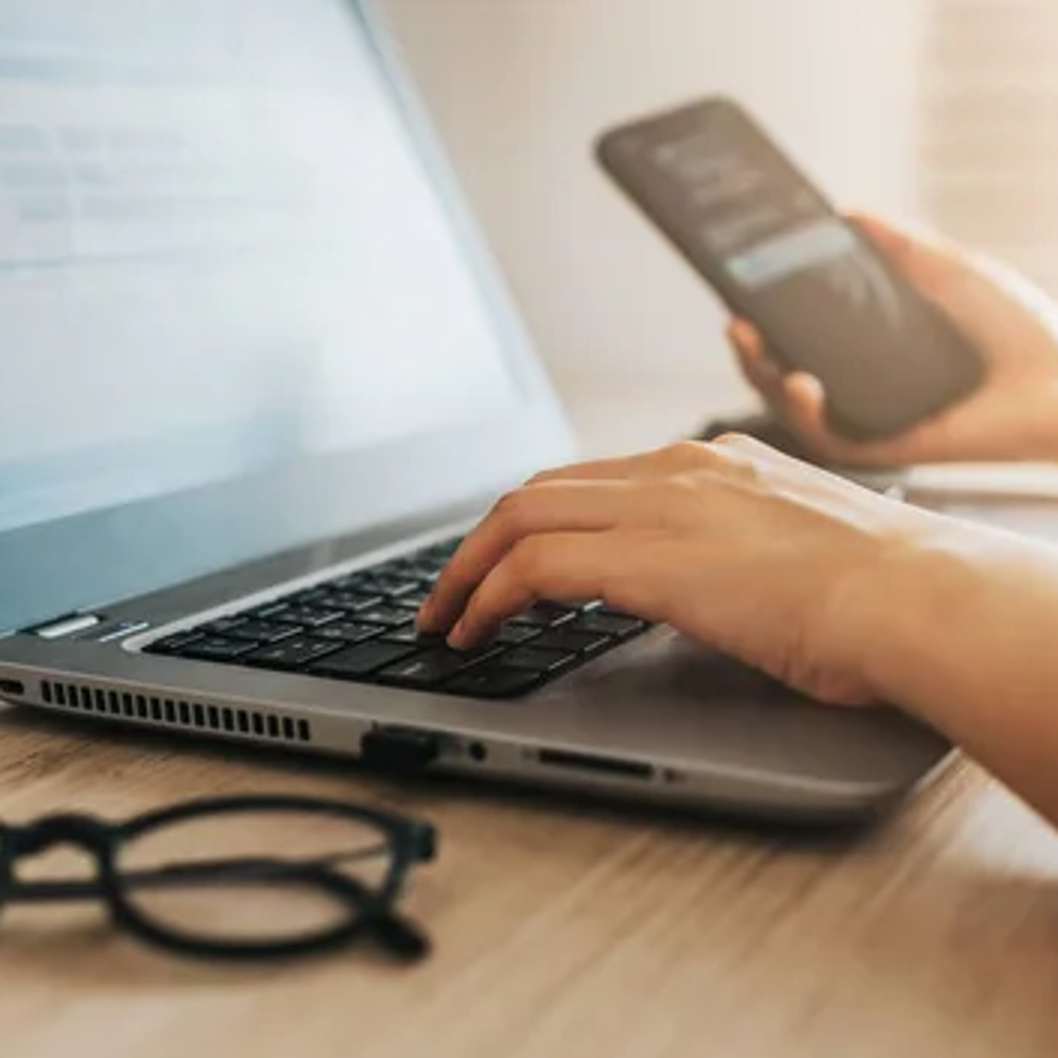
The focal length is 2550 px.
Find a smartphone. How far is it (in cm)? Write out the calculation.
Position in the image: (792, 268)
Endpoints: (636, 121), (942, 409)
Apparent size = √((942 - 636)² + (409 - 121)²) = 420 px
True size ≈ 14.7 cm
Distance = focal length · true size / apparent size = 2550 · 14.7 / 420 = 89.2 cm
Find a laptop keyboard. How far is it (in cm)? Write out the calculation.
Position in the image: (394, 642)
Endpoints: (148, 648), (645, 630)
Apparent size = √((645 - 148)² + (648 - 630)²) = 497 px
True size ≈ 11.6 cm
Distance = focal length · true size / apparent size = 2550 · 11.6 / 497 = 59.5 cm
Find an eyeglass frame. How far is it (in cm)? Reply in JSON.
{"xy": [7, 888], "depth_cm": 47.9}
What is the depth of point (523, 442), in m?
0.886
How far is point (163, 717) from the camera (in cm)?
56.6
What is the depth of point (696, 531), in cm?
56.4
